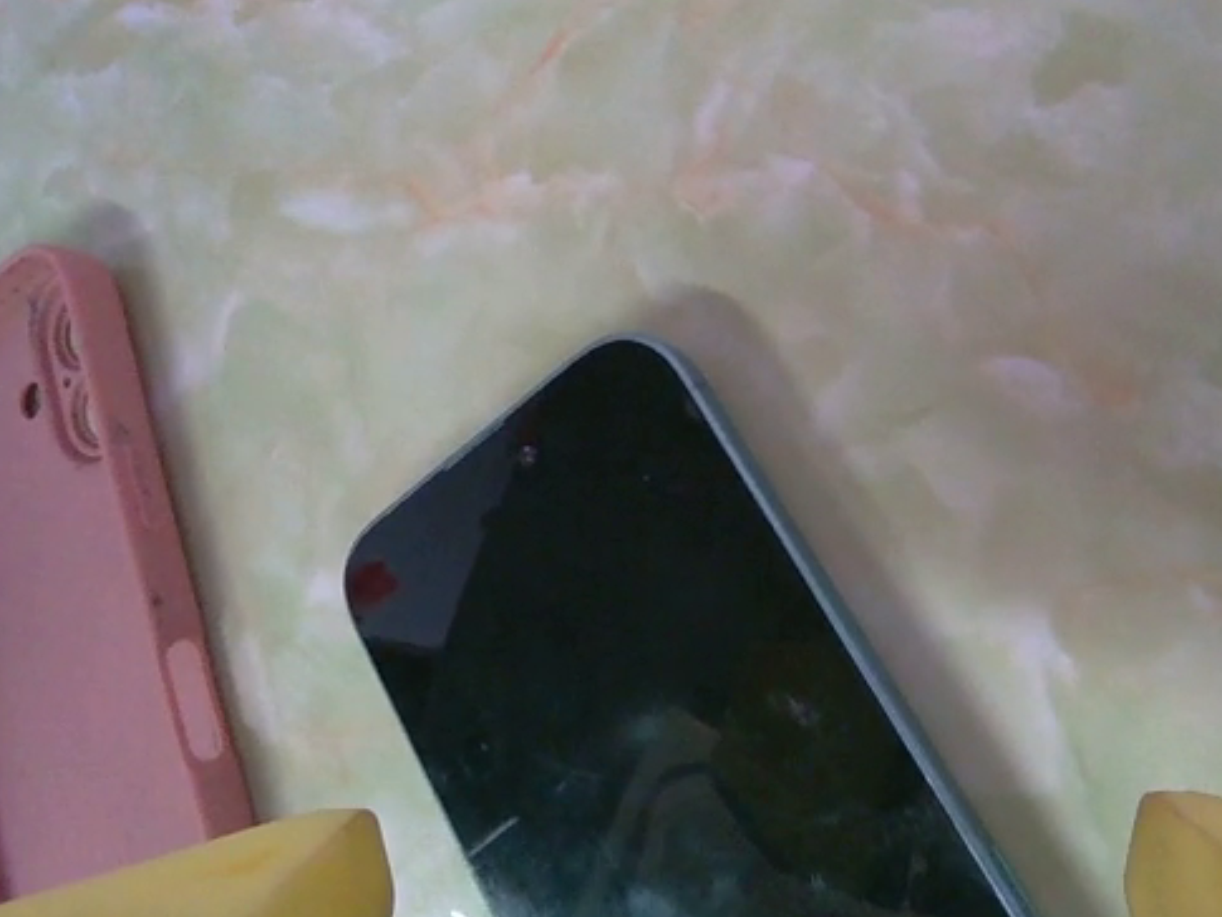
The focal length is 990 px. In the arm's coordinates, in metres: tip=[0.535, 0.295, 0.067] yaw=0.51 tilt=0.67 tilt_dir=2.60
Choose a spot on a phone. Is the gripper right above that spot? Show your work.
Phone: at (729, 857)
Going straight down, the gripper lands at: (867, 776)
Error right in the image ≈ -0.020 m
Error up in the image ≈ -0.012 m
Image right, in the arm's axes = (cos(yaw), sin(yaw)) = (cos(0.51), sin(0.51)) = (0.873, 0.488)
Image up, in the arm's axes = (-sin(yaw), cos(yaw)) = (-0.488, 0.873)
Move = error right × image right + error up × image up = -0.020 × (0.873, 0.488) + (-0.012) × (-0.488, 0.873) = (-0.012, -0.020) m
Target = tip + move = (0.535, 0.295) + (-0.012, -0.020) = (0.523, 0.275) m
Distance to move = √((-0.012)² + (-0.020)²) = 0.023 m
Lined up (within 0.02 m)? 0.023 ≥ 0.02, so no
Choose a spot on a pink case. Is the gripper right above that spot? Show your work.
Pink case: at (81, 757)
Going straight down, the gripper lands at: (867, 776)
Error right in the image ≈ -0.161 m
Error up in the image ≈ -0.004 m
Image right, in the arm's axes = (cos(yaw), sin(yaw)) = (cos(0.51), sin(0.51)) = (0.873, 0.488)
Image up, in the arm's axes = (-sin(yaw), cos(yaw)) = (-0.488, 0.873)
Move = error right × image right + error up × image up = -0.161 × (0.873, 0.488) + (-0.004) × (-0.488, 0.873) = (-0.139, -0.082) m
Target = tip + move = (0.535, 0.295) + (-0.139, -0.082) = (0.396, 0.213) m
Distance to move = √((-0.139)² + (-0.082)²) = 0.161 m
Lined up (within 0.02 m)? 0.161 ≥ 0.02, so no
